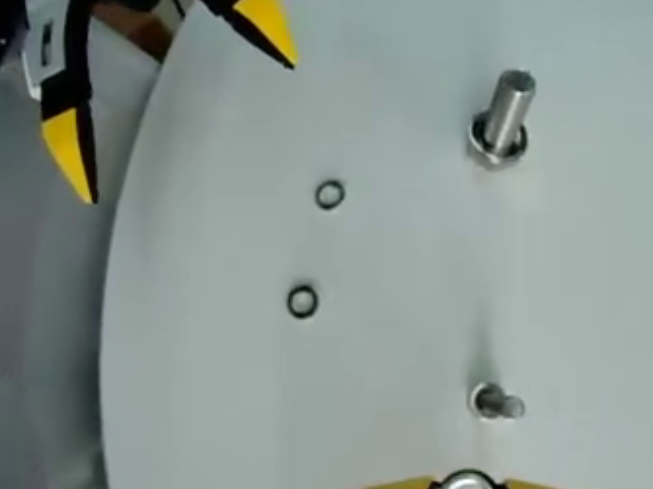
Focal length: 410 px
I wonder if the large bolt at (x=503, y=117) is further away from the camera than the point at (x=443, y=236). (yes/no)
No.
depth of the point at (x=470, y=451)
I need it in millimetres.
It's about 182 millimetres away.
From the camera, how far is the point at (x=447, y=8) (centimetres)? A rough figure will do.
Estimated at 28 centimetres.
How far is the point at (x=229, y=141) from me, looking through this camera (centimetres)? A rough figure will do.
Depth: 27 centimetres.
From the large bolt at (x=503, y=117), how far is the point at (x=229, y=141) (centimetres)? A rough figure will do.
They're about 17 centimetres apart.
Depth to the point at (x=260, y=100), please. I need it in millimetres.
Maybe 279 millimetres.
